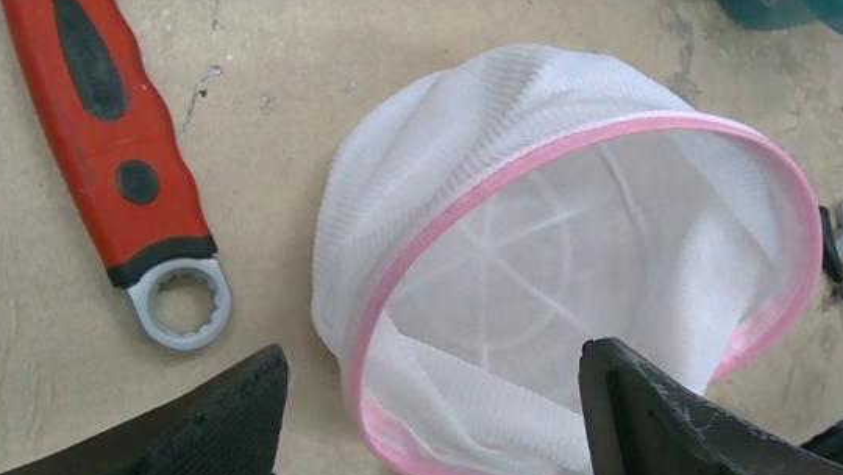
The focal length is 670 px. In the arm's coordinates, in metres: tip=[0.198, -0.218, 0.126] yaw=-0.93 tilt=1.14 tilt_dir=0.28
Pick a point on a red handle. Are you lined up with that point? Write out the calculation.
Red handle: pixel (103, 116)
Spot straight below the gripper: (352, 356)
Offset right in the image ~ -0.059 m
Offset up in the image ~ 0.073 m
Image right, in the arm's axes = (cos(yaw), sin(yaw)) = (cos(-0.93), sin(-0.93)) = (0.598, -0.802)
Image up, in the arm's axes = (-sin(yaw), cos(yaw)) = (0.802, 0.598)
Move = offset right * image right + offset up * image up = -0.059 * (0.598, -0.802) + 0.073 * (0.802, 0.598) = (0.023, 0.091) m
Goal = tip + move = (0.198, -0.218) + (0.023, 0.091) = (0.221, -0.127) m
Length of the move = sqrt(0.023**2 + 0.091**2) = 0.094 m
Lined up (within 0.02 m)? 0.094 >= 0.02, so no
